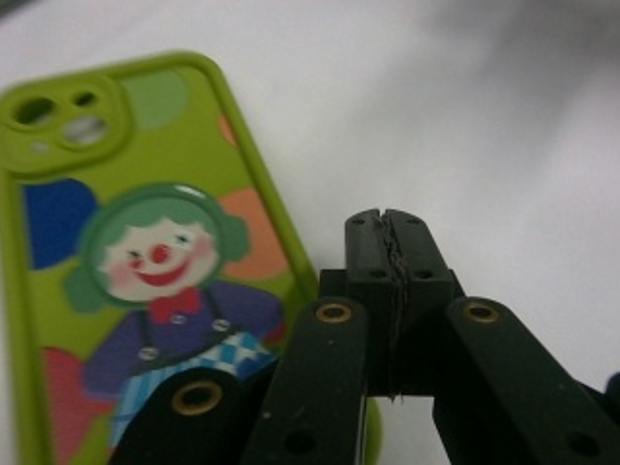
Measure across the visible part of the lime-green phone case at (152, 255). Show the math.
Physical span ≈ 7.6 cm
Edge pixels: (3, 271), (296, 241)
Span in the image = √((296 − 3)² + (271 − 241)²) = 295 px
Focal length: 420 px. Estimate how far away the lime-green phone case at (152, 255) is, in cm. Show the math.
Distance = focal length × physical span / span in the image = 420 × 7.6 / 295 = 10.8 cm
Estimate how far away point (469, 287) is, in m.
0.132
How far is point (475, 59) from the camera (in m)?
0.186
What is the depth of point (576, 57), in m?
0.195
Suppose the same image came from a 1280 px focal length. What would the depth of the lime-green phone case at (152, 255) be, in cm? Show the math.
Distance = focal length × physical span / span in the image = 1280 × 7.6 / 295 = 33.0 cm
